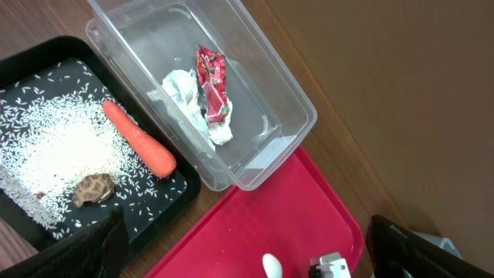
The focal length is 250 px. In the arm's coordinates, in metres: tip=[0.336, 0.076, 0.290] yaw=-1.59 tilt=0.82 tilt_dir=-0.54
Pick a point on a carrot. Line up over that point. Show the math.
Carrot: at (158, 159)
Where the gripper would land: (146, 205)
Error right in the image ≈ 0.006 m
Error up in the image ≈ 0.062 m
Image right, in the arm's axes = (cos(yaw), sin(yaw)) = (cos(-1.59), sin(-1.59)) = (-0.019, -1.000)
Image up, in the arm's axes = (-sin(yaw), cos(yaw)) = (1.000, -0.019)
Move = error right * image right + error up * image up = 0.006 * (-0.019, -1.000) + 0.062 * (1.000, -0.019) = (0.062, -0.007) m
New position = tip + move = (0.336, 0.076) + (0.062, -0.007) = (0.398, 0.069) m
Length of the move = sqrt(0.062^2 + (-0.007)^2) = 0.062 m
Lined up before the move (within 0.02 m)? 0.062 >= 0.02, so no
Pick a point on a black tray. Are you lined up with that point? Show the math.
Black tray: at (65, 49)
Where the gripper would land: (146, 205)
Error right in the image ≈ -0.125 m
Error up in the image ≈ 0.205 m
Image right, in the arm's axes = (cos(yaw), sin(yaw)) = (cos(-1.59), sin(-1.59)) = (-0.019, -1.000)
Image up, in the arm's axes = (-sin(yaw), cos(yaw)) = (1.000, -0.019)
Move = error right * image right + error up * image up = -0.125 * (-0.019, -1.000) + 0.205 * (1.000, -0.019) = (0.207, 0.121) m
New position = tip + move = (0.336, 0.076) + (0.207, 0.121) = (0.543, 0.197) m
Length of the move = sqrt(0.207^2 + 0.121^2) = 0.240 m
Lined up (within 0.02 m)? 0.240 >= 0.02, so no
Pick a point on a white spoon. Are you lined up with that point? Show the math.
White spoon: at (272, 265)
Where the gripper would land: (146, 205)
Error right in the image ≈ 0.211 m
Error up in the image ≈ -0.100 m
Image right, in the arm's axes = (cos(yaw), sin(yaw)) = (cos(-1.59), sin(-1.59)) = (-0.019, -1.000)
Image up, in the arm's axes = (-sin(yaw), cos(yaw)) = (1.000, -0.019)
Move = error right * image right + error up * image up = 0.211 * (-0.019, -1.000) + (-0.100) * (1.000, -0.019) = (-0.104, -0.209) m
New position = tip + move = (0.336, 0.076) + (-0.104, -0.209) = (0.232, -0.133) m
Length of the move = sqrt((-0.104)^2 + (-0.209)^2) = 0.233 m
Lined up (within 0.02 m)? 0.233 >= 0.02, so no
